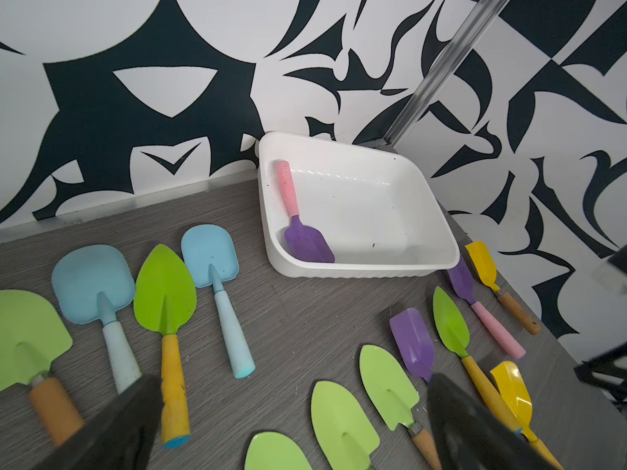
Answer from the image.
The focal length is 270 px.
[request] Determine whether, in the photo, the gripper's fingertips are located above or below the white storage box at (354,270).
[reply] Below.
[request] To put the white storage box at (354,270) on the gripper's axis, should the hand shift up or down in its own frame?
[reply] Down.
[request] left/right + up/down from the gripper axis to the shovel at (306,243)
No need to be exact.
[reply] Right: 0.03m, down: 0.12m.
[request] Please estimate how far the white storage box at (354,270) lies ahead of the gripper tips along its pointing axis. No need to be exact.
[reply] 0.27m.
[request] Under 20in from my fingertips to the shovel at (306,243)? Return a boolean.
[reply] True
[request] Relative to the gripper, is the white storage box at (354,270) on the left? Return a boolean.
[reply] False
